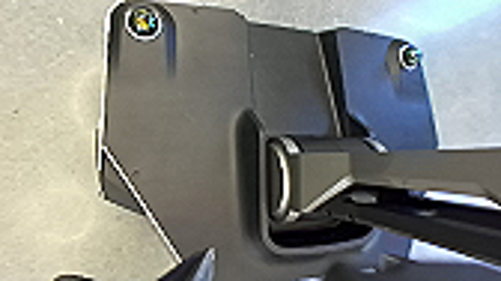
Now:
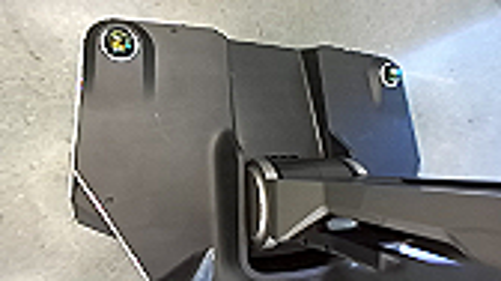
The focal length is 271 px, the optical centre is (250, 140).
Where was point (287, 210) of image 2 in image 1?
[311, 182]
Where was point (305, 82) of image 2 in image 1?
[323, 64]
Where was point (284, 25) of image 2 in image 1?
[301, 6]
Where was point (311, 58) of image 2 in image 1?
[329, 40]
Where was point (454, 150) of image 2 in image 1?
[471, 139]
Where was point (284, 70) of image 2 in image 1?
[302, 52]
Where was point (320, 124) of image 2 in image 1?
[338, 105]
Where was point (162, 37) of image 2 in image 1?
[184, 17]
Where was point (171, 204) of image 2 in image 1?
[194, 179]
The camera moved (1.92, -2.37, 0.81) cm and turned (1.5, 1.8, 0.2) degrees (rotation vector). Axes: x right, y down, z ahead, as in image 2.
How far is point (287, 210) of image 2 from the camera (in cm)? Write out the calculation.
Same point in image 1: (311, 182)
Lens distortion: small
Corrected for the turn = (311, 182) rotated by (-1.5, -1.8, -0.2) degrees = (303, 189)
Parallax in y = 189 − 210 = -21 px
Pixels from centre = 189 − 140 = 49 px
Depth = (focal length × move down − pixels from centre × move ahead) ÷ parallax = (271 × (-2.37) − 49 × 0.81) ÷ (-21) = (-642.27 − 39.69) ÷ (-21) = -681.96 ÷ (-21) = 32.5 cm
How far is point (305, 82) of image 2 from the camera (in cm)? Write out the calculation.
Same point in image 1: (323, 64)
Lens distortion: small
Corrected for the turn = (323, 64) rotated by (-1.5, -1.8, -0.2) degrees = (313, 72)
Parallax in y = 72 − 82 = -10 px
Pixels from centre = 72 − 140 = -68 px
Depth = (focal length × move down − pixels from centre × move ahead) ÷ parallax = (271 × (-2.37) − (-68) × 0.81) ÷ (-10) = (-642.27 − (-55.08)) ÷ (-10) = -587.19 ÷ (-10) = 58.7 cm
